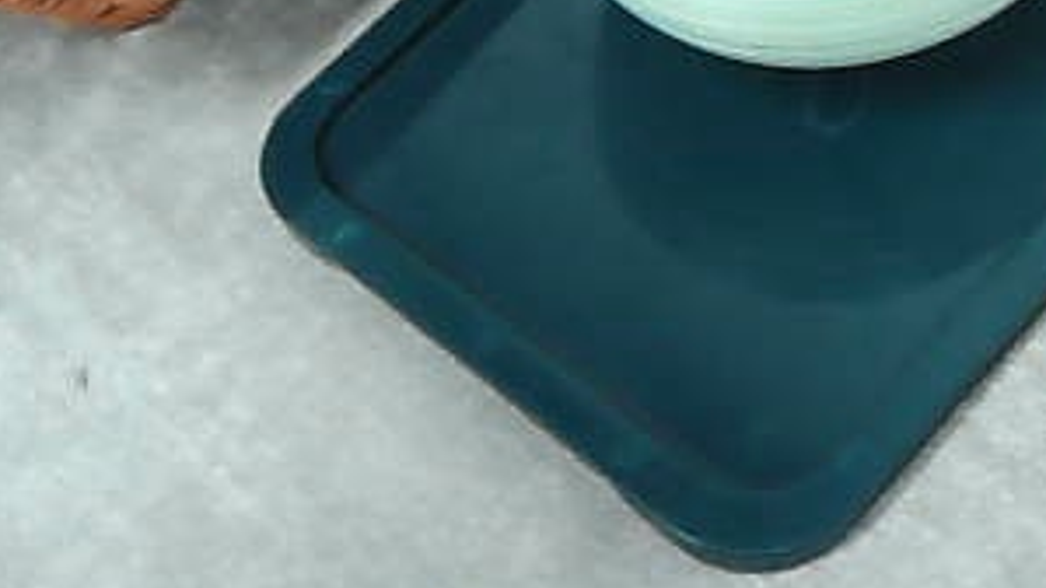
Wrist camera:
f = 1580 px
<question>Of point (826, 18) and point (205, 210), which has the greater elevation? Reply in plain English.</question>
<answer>Of point (826, 18) and point (205, 210), point (826, 18) is higher.</answer>
